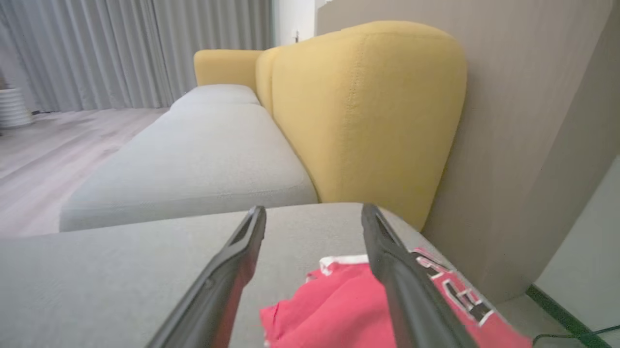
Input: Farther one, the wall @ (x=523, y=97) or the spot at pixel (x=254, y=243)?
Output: the wall @ (x=523, y=97)
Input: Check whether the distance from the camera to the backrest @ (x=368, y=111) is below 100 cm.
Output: yep
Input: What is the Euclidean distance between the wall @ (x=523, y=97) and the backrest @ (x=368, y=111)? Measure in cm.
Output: ~27.8 cm
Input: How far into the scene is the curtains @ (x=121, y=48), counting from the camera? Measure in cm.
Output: ~260.7 cm
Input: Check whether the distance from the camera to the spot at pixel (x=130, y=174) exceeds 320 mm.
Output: yep
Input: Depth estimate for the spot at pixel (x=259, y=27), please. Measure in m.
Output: ~2.870 m
